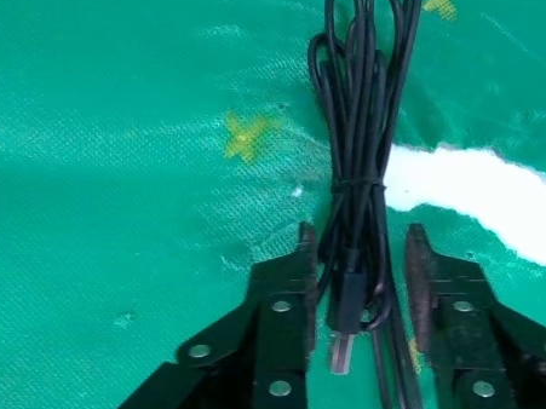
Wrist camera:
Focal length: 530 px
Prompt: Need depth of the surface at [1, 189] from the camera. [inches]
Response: 6.4

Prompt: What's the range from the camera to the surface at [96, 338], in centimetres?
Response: 16.3

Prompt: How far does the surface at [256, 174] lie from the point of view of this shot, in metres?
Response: 0.171

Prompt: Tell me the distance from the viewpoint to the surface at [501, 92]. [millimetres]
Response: 178

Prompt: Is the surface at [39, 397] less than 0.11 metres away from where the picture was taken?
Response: No

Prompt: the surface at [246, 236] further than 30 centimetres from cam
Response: No

